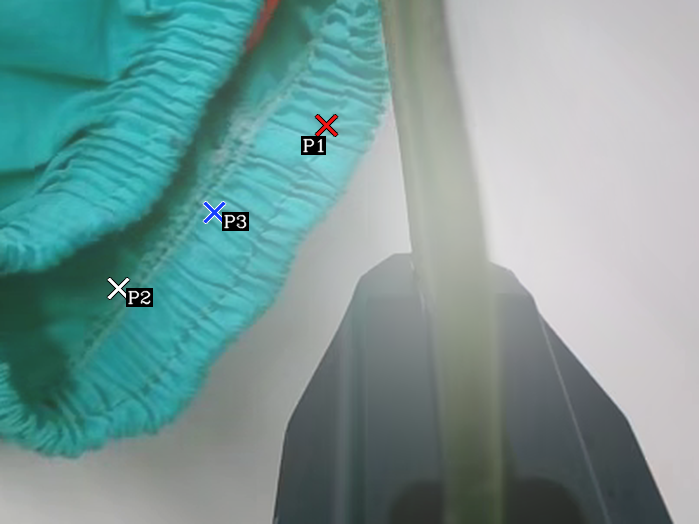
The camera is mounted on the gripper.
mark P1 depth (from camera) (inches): 4.1
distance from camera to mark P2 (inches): 4.1
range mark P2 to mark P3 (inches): 0.7
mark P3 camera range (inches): 4.0
